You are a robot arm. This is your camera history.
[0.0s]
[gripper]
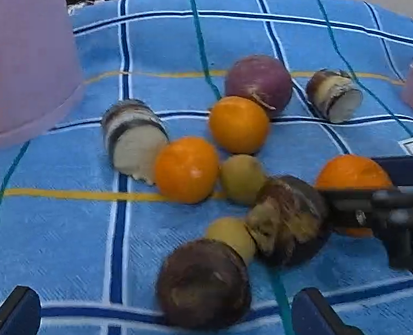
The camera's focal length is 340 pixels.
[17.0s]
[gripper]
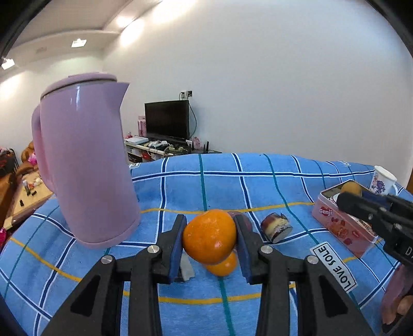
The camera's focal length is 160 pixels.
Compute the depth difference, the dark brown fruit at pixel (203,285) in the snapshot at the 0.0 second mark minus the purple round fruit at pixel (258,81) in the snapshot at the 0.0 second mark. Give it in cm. -10.6 cm.
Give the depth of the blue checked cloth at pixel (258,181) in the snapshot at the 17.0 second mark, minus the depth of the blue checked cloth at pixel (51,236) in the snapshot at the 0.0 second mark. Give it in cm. 15.1 cm.
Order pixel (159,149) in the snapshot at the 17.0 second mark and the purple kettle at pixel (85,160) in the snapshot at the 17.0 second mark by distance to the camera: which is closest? The purple kettle at pixel (85,160) in the snapshot at the 17.0 second mark.
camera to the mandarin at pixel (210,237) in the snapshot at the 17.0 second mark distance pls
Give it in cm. 8.9 cm.
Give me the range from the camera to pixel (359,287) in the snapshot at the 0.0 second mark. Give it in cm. 14.7 cm.
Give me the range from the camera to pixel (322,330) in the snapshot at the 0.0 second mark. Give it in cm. 8.7 cm.
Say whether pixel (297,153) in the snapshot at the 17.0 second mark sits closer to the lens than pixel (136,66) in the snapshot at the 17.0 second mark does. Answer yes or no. Yes.
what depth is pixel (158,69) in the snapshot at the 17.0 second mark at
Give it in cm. 175.7 cm.
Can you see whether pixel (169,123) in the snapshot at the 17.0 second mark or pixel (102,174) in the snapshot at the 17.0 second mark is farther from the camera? Pixel (169,123) in the snapshot at the 17.0 second mark.
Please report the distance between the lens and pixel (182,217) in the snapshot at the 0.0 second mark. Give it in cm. 18.3 cm.
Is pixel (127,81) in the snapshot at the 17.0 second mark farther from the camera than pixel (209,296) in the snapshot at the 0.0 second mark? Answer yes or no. Yes.
